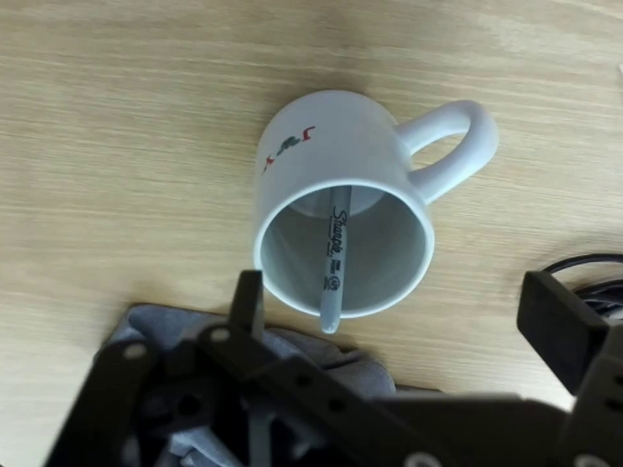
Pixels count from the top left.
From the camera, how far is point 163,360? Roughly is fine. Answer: Point 163,360 sits 11 centimetres from the camera.
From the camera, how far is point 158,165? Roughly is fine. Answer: Point 158,165 sits 31 centimetres from the camera.
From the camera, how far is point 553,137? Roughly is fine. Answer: Point 553,137 sits 31 centimetres from the camera.
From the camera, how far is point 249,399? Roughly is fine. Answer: Point 249,399 sits 10 centimetres from the camera.
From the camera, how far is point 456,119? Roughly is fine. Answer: Point 456,119 sits 25 centimetres from the camera.
